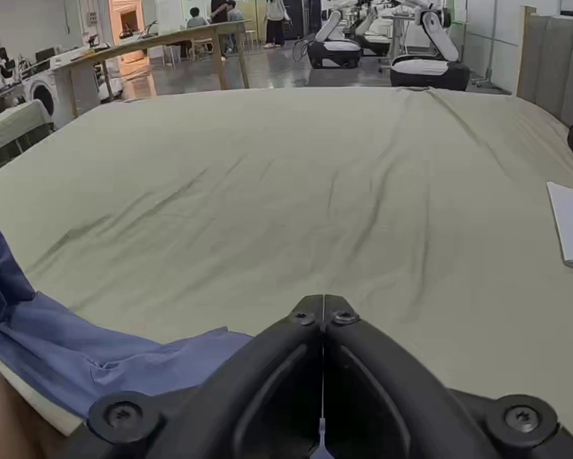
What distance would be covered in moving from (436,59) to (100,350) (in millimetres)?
2812

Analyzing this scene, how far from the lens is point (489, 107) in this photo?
70.3cm

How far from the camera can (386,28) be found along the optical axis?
13.111 ft

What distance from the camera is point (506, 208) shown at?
36.9 centimetres

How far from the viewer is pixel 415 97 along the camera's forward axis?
0.830 m

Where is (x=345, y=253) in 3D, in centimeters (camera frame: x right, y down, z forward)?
(7.3, 3.1, 35.9)

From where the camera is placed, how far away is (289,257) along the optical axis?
0.365m

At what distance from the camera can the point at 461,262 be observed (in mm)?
317

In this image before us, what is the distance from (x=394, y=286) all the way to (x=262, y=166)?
348 millimetres

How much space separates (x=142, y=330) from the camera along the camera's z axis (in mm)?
297

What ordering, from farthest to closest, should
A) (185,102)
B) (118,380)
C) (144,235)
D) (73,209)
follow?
(185,102), (73,209), (144,235), (118,380)

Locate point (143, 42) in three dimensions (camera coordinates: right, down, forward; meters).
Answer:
(-1.091, -1.269, 1.637)

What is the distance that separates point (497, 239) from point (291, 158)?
40.0 cm

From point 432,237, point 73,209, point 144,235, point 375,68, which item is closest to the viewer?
point 432,237

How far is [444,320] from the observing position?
0.265 m

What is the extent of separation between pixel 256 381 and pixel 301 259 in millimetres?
288

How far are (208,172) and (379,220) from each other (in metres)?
0.341

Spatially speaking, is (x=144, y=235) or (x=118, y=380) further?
(x=144, y=235)

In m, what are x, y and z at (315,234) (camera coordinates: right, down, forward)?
(0.039, 0.007, 0.391)

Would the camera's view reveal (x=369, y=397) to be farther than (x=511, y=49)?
No

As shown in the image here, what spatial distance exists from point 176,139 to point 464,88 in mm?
2413

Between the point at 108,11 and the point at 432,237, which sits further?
the point at 108,11

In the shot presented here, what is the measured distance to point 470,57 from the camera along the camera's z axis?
272.5 cm
